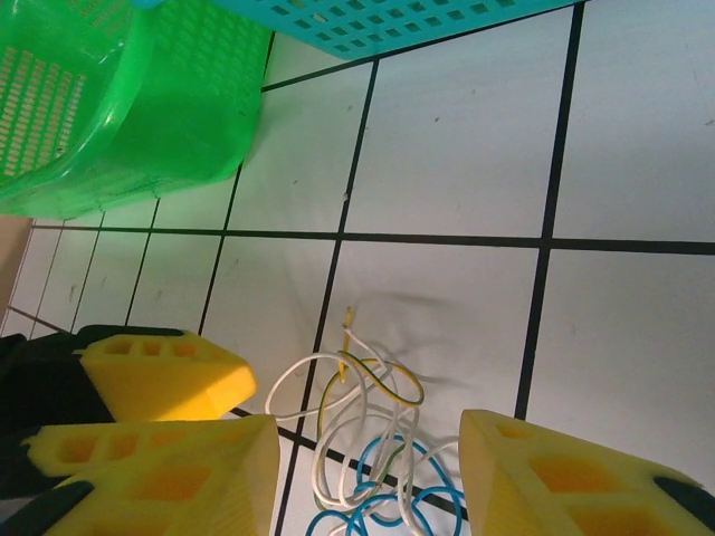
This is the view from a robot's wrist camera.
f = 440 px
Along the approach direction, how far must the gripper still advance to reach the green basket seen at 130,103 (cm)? Something like 13.8cm.
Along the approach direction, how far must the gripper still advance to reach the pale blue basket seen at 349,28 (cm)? Something like 16.2cm.
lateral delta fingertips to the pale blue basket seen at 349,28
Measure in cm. 0.6cm left, roughly.
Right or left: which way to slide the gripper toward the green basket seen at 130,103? Should be left.
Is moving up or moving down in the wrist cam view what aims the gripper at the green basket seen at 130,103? Shift up, then it points at the green basket seen at 130,103.
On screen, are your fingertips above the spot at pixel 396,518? Yes.
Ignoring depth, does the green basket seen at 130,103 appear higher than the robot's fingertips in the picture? Yes.
